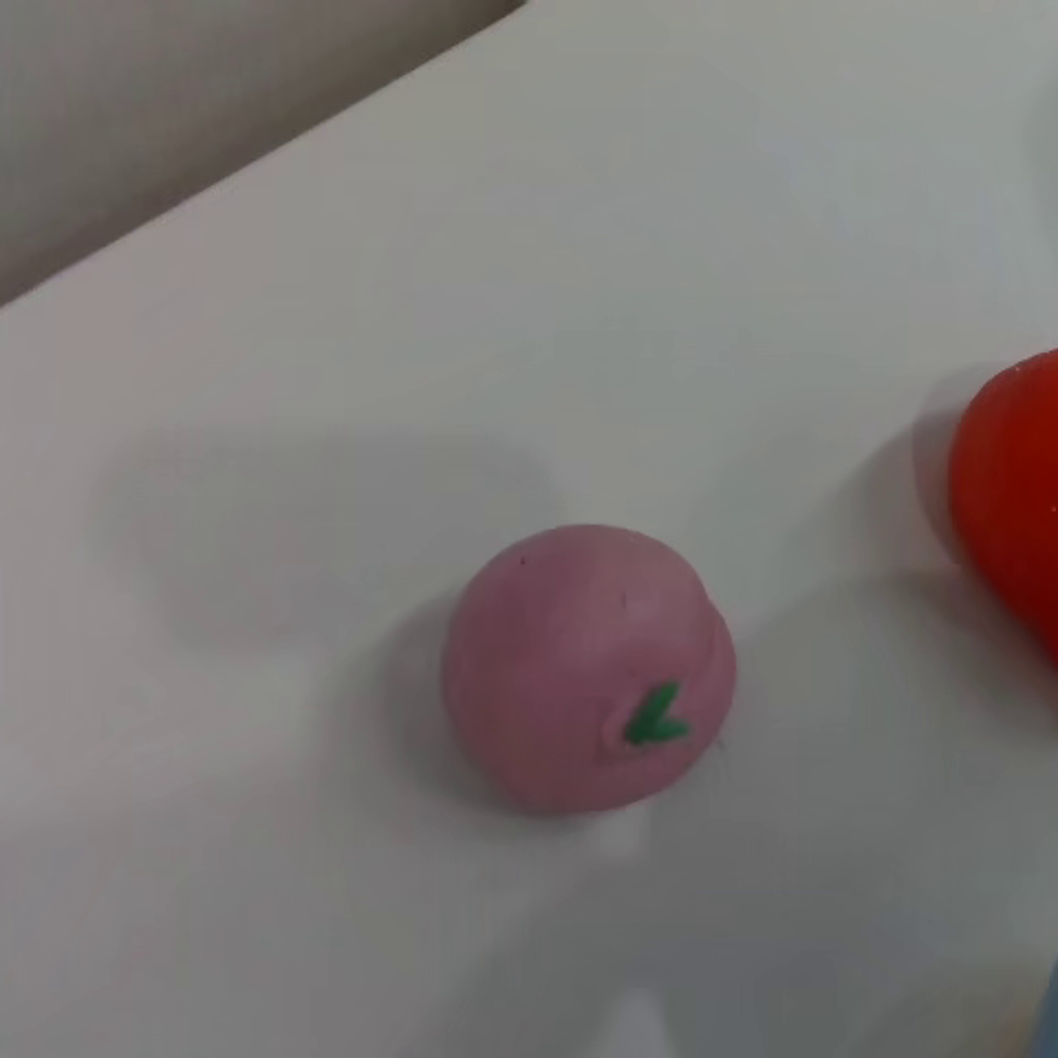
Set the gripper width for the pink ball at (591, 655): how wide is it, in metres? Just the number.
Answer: 0.061
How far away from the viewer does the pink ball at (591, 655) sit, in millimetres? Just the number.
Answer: 274
